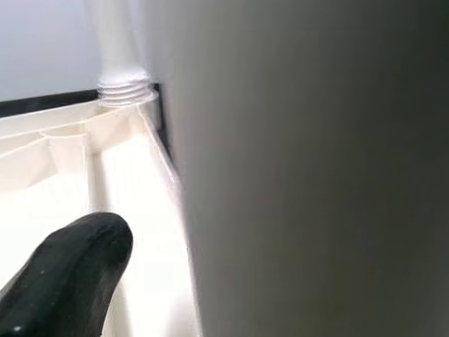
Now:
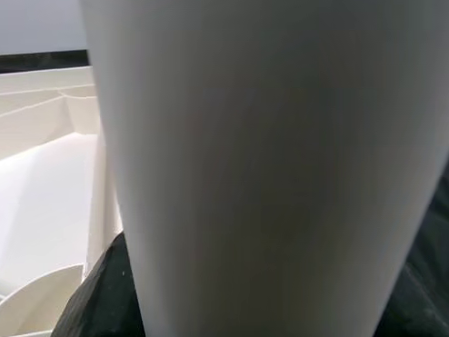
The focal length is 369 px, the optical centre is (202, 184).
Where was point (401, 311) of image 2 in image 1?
out of view
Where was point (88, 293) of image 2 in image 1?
on the gripper
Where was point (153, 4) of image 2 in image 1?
out of view
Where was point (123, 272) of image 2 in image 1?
on the gripper
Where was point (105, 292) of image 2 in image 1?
on the gripper
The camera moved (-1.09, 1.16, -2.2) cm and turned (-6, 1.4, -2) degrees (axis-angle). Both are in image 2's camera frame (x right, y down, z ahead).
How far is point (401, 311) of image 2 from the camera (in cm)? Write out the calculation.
Match in image 1: out of view, so can't triangulate
Estimated depth ~ 5.8 cm
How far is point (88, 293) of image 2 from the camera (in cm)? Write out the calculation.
Match in image 1: it moves with the camera, so can't triangulate
Estimated depth ~ 6.1 cm
